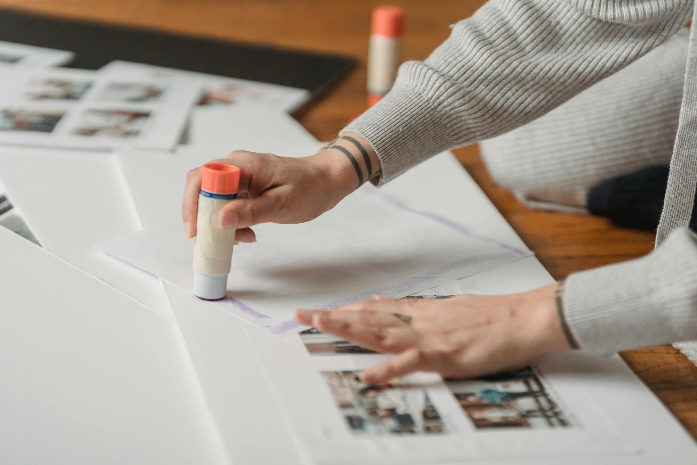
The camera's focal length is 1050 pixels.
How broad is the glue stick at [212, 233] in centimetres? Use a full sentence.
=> The span of the glue stick at [212, 233] from edge to edge is 2.6 cm.
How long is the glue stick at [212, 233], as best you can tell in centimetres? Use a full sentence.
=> The maximum extent of the glue stick at [212, 233] is roughly 9.4 cm.
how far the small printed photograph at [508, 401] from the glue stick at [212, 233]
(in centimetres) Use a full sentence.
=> The distance from the small printed photograph at [508, 401] to the glue stick at [212, 233] is 22.7 cm.
